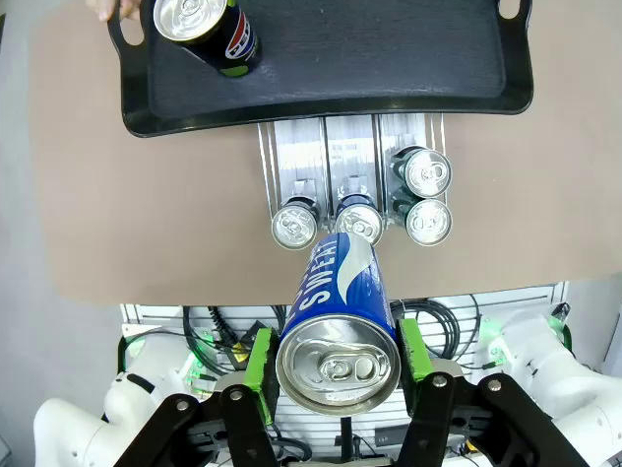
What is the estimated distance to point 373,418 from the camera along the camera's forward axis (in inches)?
30.53

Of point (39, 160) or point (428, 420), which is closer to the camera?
point (428, 420)

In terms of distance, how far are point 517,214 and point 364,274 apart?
0.442m

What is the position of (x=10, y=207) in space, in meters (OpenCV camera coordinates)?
(-1.745, -0.156, 1.538)

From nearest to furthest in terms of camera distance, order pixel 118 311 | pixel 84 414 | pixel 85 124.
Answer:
pixel 84 414 → pixel 85 124 → pixel 118 311

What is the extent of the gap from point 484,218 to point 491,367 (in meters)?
0.384

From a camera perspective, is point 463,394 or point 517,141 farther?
point 517,141

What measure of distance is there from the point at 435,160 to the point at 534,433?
0.320 m

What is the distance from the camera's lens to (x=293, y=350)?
0.422ft

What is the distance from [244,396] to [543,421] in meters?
0.089

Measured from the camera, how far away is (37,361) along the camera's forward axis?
1781 millimetres

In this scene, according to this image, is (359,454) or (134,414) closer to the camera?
(134,414)

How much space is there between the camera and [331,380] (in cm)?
12.7

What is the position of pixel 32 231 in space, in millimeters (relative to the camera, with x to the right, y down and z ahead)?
(-1546, -18, 1558)

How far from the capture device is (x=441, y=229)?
0.371 m

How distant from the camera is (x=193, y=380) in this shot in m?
0.713

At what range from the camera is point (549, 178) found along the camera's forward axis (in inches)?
18.81

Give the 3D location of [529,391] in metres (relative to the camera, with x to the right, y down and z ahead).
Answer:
(0.412, 0.296, 0.536)

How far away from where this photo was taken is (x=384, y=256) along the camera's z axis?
529 millimetres

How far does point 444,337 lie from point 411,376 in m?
0.684

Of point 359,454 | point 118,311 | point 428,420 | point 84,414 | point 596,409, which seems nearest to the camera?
point 428,420

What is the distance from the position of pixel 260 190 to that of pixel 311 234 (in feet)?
0.510

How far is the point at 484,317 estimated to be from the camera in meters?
0.696
